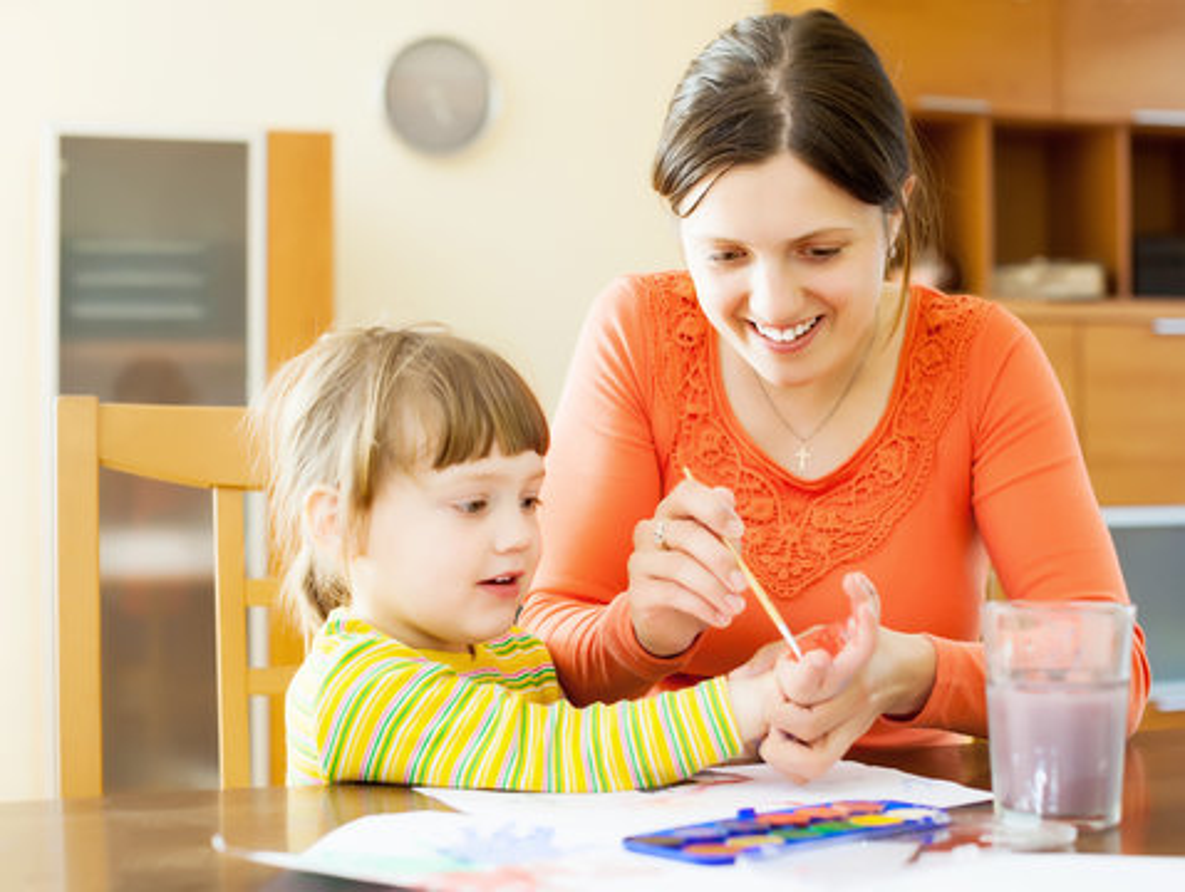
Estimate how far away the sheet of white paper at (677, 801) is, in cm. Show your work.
Opposite edges: (419, 790), (989, 797)
Real span ≈ 31.4 cm
Apparent span = sqrt((989 - 419)^2 + (797 - 790)^2) = 570 px
Focal length ≈ 2650 px
Distance = focal length * real span / apparent span = 2650 * 31.4 / 570 = 146.0 cm
